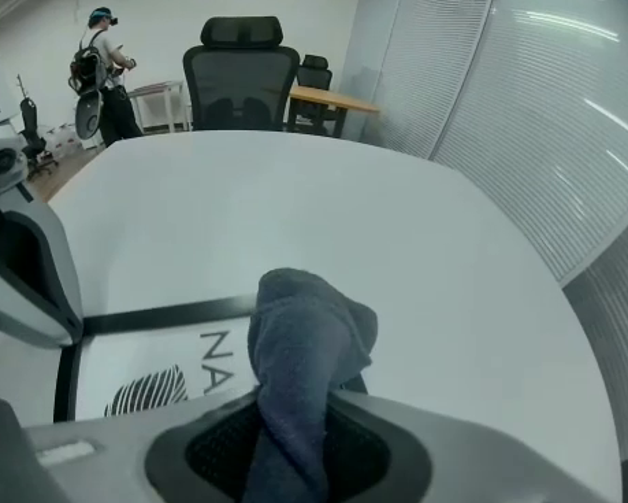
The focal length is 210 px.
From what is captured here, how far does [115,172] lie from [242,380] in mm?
390

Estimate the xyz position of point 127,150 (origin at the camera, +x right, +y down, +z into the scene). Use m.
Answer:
(-0.372, -0.229, 0.318)

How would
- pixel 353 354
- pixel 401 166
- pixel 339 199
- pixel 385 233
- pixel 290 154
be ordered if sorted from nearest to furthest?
1. pixel 353 354
2. pixel 385 233
3. pixel 339 199
4. pixel 290 154
5. pixel 401 166

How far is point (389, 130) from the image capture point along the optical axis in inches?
73.16

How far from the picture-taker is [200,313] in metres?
0.126

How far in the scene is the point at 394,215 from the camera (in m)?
0.286

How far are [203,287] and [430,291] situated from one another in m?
0.213

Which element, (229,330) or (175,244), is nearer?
(229,330)

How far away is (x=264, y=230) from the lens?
206 mm

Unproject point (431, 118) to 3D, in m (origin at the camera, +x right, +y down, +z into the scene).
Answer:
(0.857, -0.971, 1.335)

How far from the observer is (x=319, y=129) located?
216.8cm

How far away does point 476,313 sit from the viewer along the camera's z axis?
195 mm

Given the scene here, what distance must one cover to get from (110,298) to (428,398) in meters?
0.263

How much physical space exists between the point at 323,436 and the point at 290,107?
6.910ft

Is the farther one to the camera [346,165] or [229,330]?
[346,165]

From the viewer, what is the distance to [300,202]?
10.11 inches

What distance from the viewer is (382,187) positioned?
34.6 cm

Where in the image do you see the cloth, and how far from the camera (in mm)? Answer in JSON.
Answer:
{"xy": [303, 343], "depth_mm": 90}
